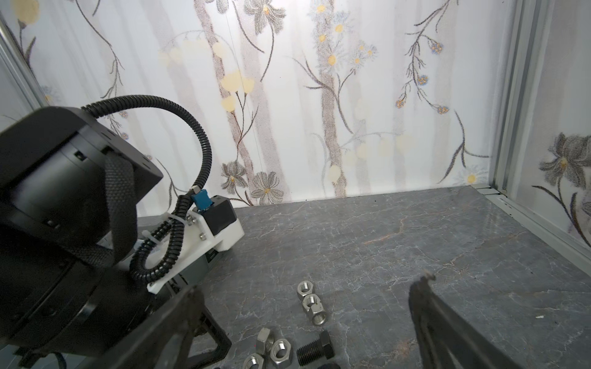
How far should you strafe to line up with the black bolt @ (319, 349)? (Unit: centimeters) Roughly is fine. right by 2
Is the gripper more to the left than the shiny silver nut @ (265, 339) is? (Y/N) N
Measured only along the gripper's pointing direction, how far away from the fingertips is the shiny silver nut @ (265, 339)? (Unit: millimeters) 80
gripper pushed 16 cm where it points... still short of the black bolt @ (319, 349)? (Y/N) N
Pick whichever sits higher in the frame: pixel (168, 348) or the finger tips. the finger tips
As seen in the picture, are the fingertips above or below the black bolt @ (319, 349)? above
